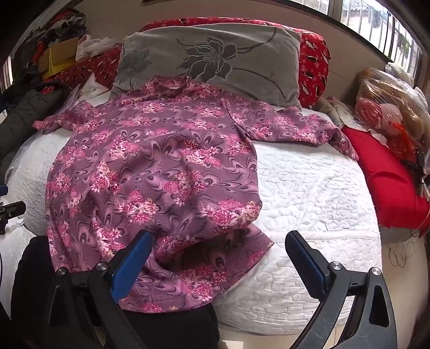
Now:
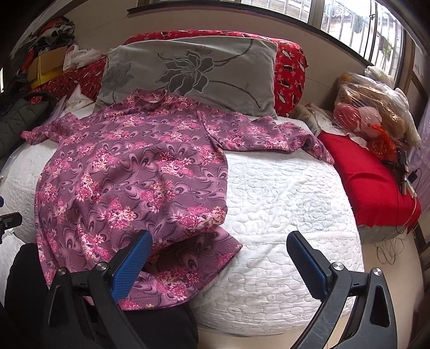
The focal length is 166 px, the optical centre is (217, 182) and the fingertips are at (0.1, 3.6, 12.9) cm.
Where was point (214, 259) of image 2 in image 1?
[244, 257]
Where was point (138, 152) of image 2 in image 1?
[160, 139]
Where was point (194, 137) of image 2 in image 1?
[219, 124]
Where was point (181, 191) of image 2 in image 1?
[210, 182]
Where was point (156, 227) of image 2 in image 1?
[181, 222]
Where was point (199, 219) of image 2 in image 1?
[232, 214]
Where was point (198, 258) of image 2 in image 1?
[226, 256]
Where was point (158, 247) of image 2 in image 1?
[185, 244]
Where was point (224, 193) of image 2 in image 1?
[256, 187]
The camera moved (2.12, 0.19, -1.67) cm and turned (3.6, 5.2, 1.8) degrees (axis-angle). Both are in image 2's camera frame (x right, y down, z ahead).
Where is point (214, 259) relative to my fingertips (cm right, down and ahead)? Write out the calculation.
In image 1: (244, 257)
Lens distortion: too large to triangulate
Depth ≈ 18.4 cm
Right of the camera ≈ -0.4 cm
Down from the camera ≈ 9.2 cm
From the fingertips = (right, down, depth) − fingertips = (-0.4, 9.2, 18.4) − (0.1, 3.6, 12.9) = (-0.5, 5.6, 5.5) cm
Between the fingers? no
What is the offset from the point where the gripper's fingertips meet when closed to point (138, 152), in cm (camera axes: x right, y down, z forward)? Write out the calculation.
In image 1: (160, 139)
Lens distortion: small
Corrected for the turn = (160, 139) rotated by (-3.6, -5.2, -1.8) degrees = (142, 151)
Disparity in x = 142 − 138 = 4 px, too small to triangulate
Depth ≈ 25.5 cm
Right of the camera ≈ -13.4 cm
Down from the camera ≈ -5.2 cm
From the fingertips = (right, down, depth) − fingertips = (-13.4, -5.2, 25.5) − (0.1, 3.6, 12.9) = (-13.5, -8.8, 12.6) cm
Between the fingers? no
